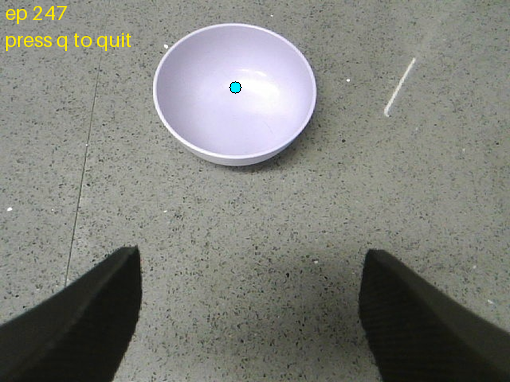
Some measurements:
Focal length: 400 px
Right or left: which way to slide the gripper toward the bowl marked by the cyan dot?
Left.
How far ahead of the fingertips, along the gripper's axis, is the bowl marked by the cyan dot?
0.281 meters.
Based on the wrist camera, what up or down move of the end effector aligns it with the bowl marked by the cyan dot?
Up: 0.016 meters.
